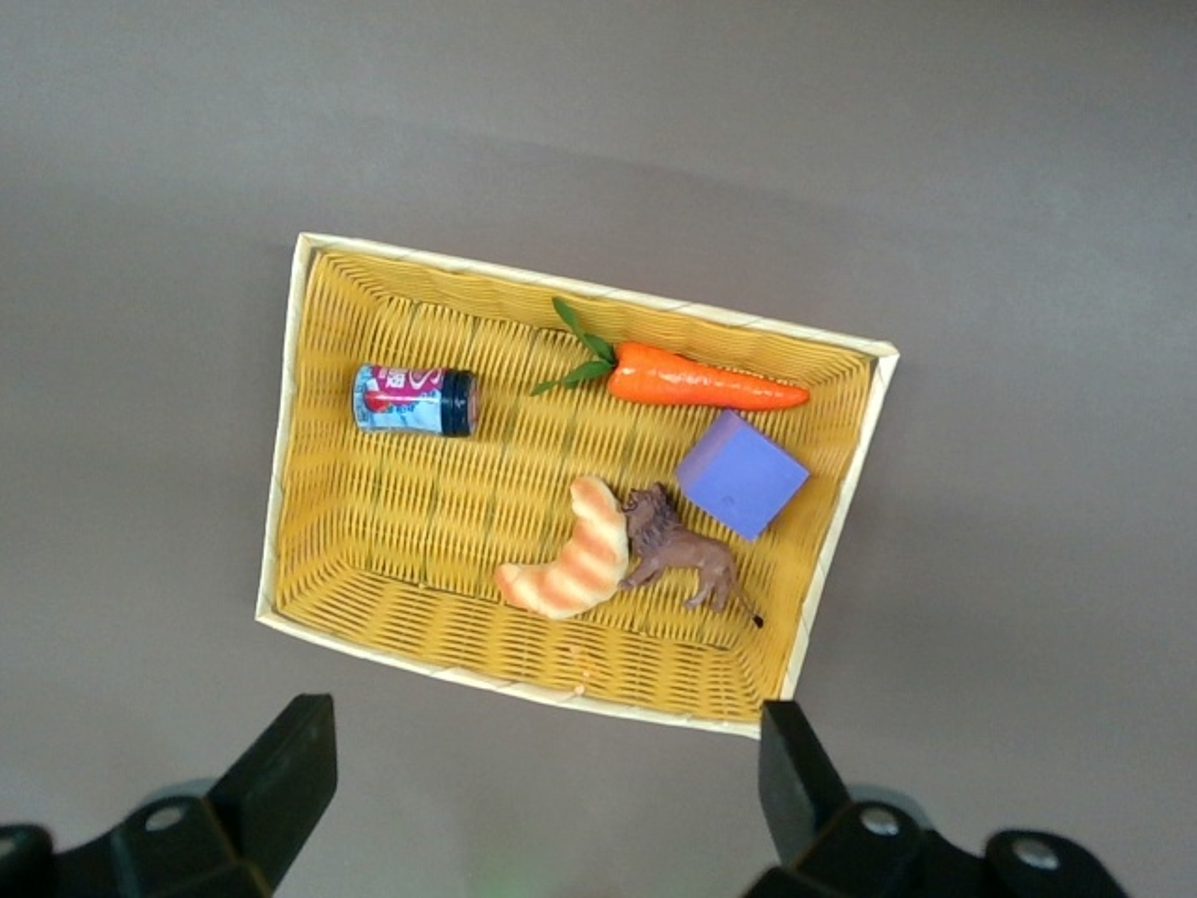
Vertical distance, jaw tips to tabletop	15.1 inches
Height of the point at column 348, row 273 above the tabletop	1.4 inches
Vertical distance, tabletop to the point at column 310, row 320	2.2 inches
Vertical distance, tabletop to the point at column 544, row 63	0.0 inches
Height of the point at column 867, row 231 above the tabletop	0.0 inches
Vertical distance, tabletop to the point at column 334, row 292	1.6 inches
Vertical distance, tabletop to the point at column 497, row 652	1.5 inches
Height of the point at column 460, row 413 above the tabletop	1.8 inches
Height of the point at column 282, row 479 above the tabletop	2.3 inches
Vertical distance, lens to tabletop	20.9 inches
